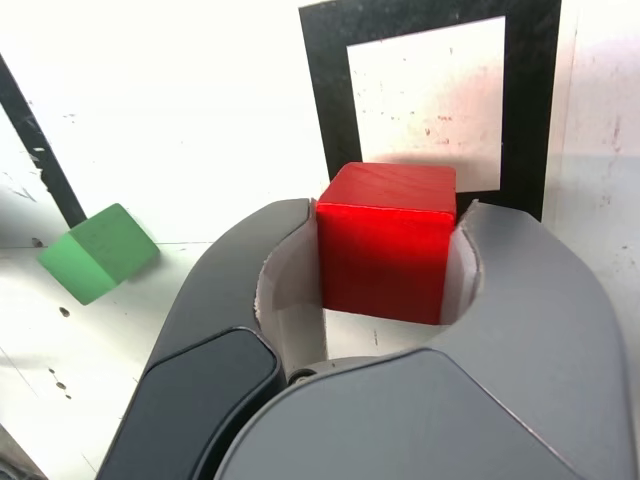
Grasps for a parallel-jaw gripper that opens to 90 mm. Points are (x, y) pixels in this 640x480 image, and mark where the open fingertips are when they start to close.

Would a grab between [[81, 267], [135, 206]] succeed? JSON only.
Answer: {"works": true}

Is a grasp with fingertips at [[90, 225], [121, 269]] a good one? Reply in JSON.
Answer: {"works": false, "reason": "too_narrow"}

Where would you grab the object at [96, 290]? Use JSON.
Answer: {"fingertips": [[61, 210], [163, 280]]}

